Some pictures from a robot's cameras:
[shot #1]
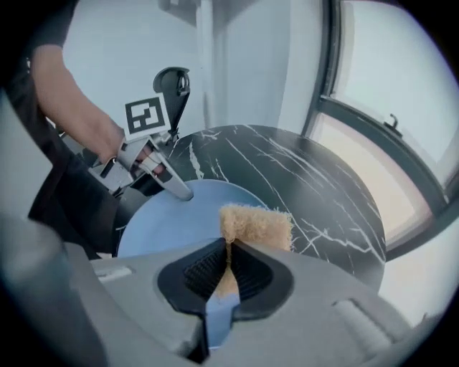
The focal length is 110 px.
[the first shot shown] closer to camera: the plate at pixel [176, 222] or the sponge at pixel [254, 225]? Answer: The sponge
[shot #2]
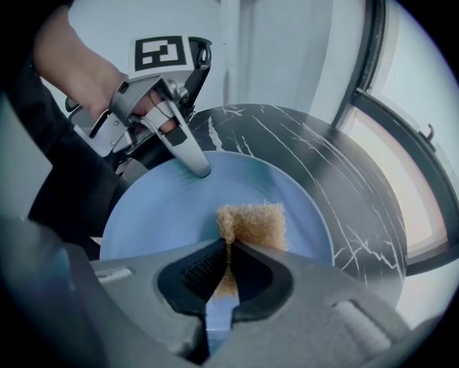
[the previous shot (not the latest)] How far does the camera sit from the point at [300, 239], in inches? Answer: Approx. 6.2 inches
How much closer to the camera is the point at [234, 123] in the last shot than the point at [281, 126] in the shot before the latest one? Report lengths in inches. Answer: 9.6 inches
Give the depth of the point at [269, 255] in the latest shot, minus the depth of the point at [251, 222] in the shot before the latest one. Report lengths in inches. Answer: -1.5 inches
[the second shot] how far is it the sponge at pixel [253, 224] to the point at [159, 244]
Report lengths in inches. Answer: Approx. 4.5 inches
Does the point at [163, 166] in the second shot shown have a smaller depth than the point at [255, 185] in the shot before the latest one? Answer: Yes
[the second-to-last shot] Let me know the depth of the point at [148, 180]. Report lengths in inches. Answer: Approx. 7.2 inches
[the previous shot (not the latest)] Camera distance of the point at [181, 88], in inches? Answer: Approx. 20.7 inches
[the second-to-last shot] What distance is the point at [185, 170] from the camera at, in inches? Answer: Approx. 11.2 inches
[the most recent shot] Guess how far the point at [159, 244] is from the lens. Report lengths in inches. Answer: Approx. 4.2 inches
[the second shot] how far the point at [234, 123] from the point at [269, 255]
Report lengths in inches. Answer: Approx. 12.4 inches
